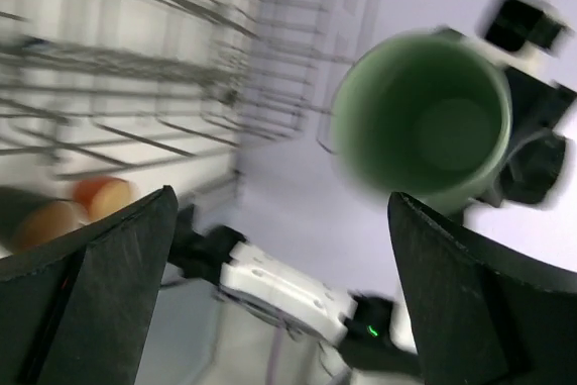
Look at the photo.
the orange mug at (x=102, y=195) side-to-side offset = 21.9 centimetres to the left
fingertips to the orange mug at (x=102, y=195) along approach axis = 16.1 centimetres
